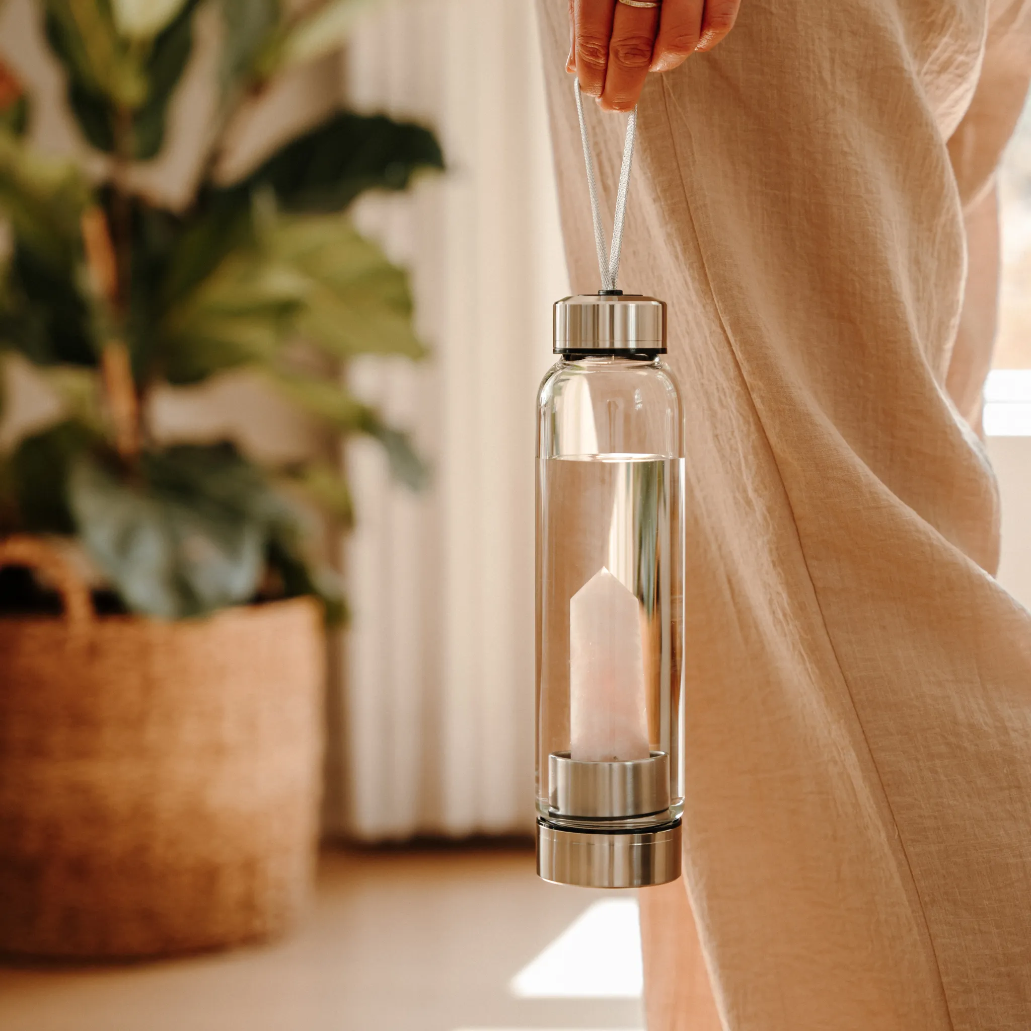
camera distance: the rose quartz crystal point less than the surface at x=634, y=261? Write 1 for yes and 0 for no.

1

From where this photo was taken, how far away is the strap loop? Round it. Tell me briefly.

Its depth is about 33 in.

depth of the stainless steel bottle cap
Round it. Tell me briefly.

Roughly 32 in from the viewpoint.

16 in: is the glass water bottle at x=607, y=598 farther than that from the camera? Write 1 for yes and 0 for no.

1

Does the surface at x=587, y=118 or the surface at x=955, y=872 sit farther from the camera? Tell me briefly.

That would be the surface at x=587, y=118.

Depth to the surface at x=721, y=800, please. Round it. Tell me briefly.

The surface at x=721, y=800 sits about 36 in away.

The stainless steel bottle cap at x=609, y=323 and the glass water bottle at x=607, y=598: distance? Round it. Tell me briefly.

Just about 5 in.

